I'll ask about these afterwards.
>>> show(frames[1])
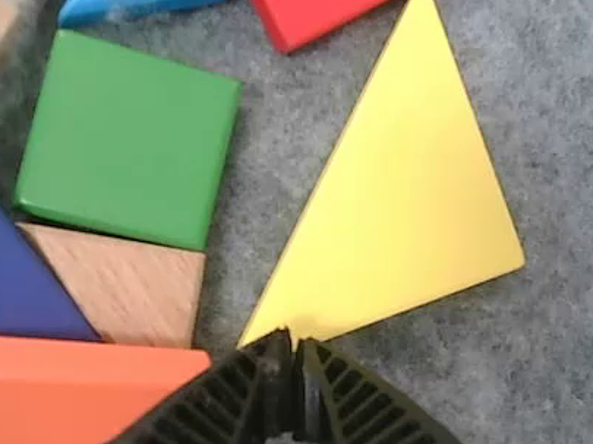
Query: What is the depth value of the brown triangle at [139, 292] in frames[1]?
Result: By my estimate, the brown triangle at [139, 292] in frames[1] is 12.6 cm from the camera.
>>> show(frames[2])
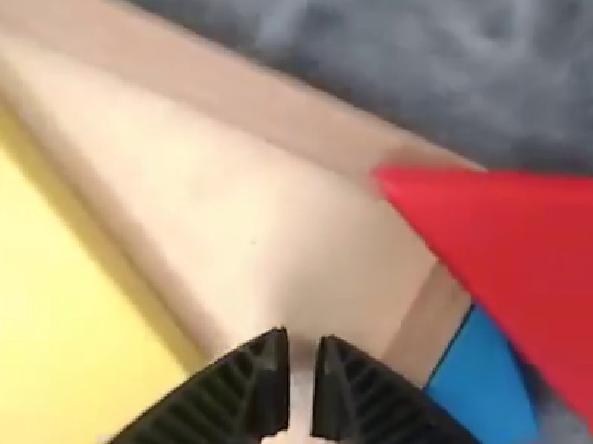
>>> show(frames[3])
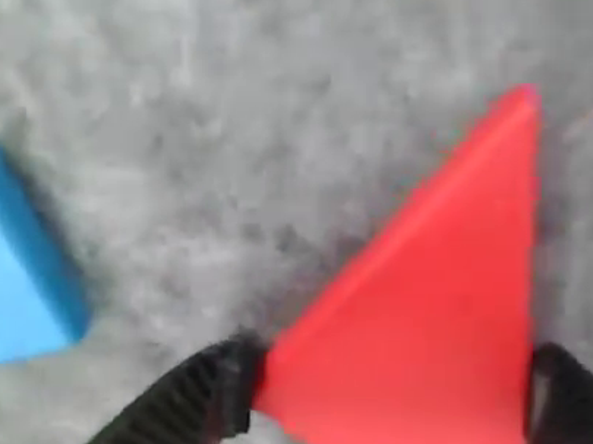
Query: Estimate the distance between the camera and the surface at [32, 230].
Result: The distance from the camera to the surface at [32, 230] is 10.5 cm.
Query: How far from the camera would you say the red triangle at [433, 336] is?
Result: The range from the camera to the red triangle at [433, 336] is 10.5 cm.
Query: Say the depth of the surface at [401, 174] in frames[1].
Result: The estimated depth of the surface at [401, 174] in frames[1] from the camera is 14.2 cm.
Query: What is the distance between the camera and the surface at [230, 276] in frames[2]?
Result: From the lens, the surface at [230, 276] in frames[2] is about 12.0 cm away.
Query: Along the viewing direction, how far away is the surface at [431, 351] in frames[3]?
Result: From the lens, the surface at [431, 351] in frames[3] is about 10.6 cm away.
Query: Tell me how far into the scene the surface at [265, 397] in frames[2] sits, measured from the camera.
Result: By my estimate, the surface at [265, 397] in frames[2] is 10.7 cm from the camera.
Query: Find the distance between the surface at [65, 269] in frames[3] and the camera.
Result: The camera depth at the surface at [65, 269] in frames[3] is 11.1 cm.
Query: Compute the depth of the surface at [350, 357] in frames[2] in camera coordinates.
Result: The distance between the camera and the surface at [350, 357] in frames[2] comes out to 11.2 cm.
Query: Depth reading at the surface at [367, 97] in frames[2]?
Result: The distance between the camera and the surface at [367, 97] in frames[2] comes out to 11.0 cm.
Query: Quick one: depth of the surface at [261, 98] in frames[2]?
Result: By my estimate, the surface at [261, 98] in frames[2] is 10.3 cm from the camera.
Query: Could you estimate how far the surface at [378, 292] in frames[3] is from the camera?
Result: Seen from the camera, the surface at [378, 292] in frames[3] lies at a depth of 10.3 cm.
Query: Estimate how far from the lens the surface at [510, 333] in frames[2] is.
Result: Relative to the camera, the surface at [510, 333] in frames[2] sits at a depth of 11.0 cm.
